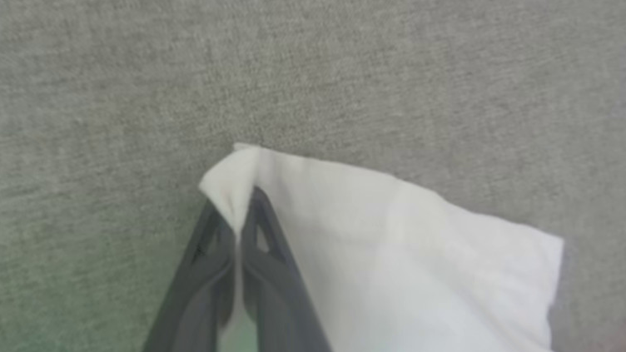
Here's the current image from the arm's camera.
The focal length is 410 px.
1. Straight-line distance, the white sleeve near (392, 282) to the point at (539, 232)?
55 millimetres.
2. What distance separates the point at (105, 76) from the point at (12, 143)?
27 millimetres.
3. How much distance separates the camera from the white sleeve near (392, 282)?
113 millimetres.
